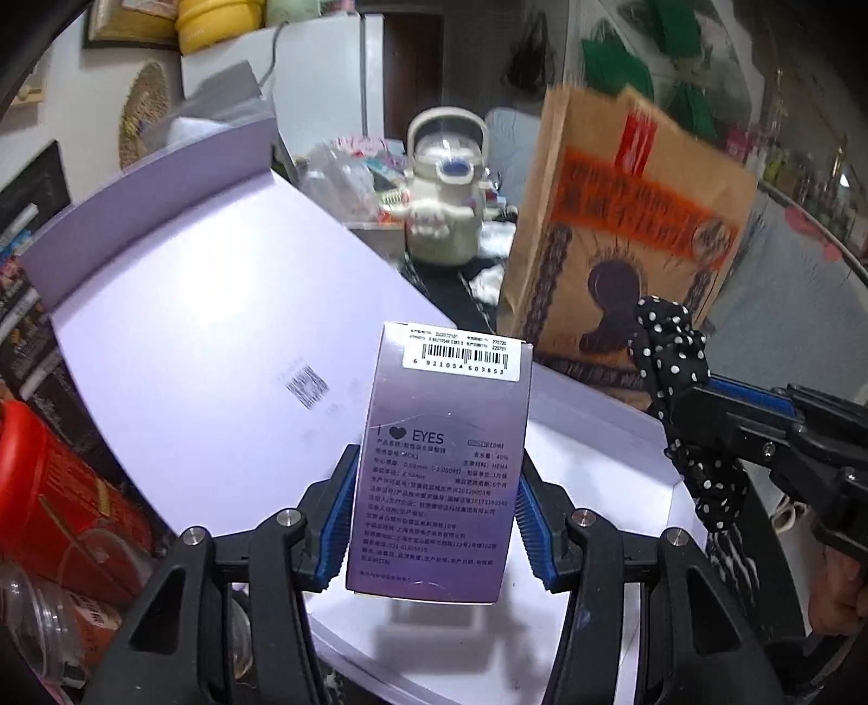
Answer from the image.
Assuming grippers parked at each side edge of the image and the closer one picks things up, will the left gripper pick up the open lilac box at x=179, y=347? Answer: yes
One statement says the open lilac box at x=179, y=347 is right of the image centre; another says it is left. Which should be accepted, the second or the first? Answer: the second
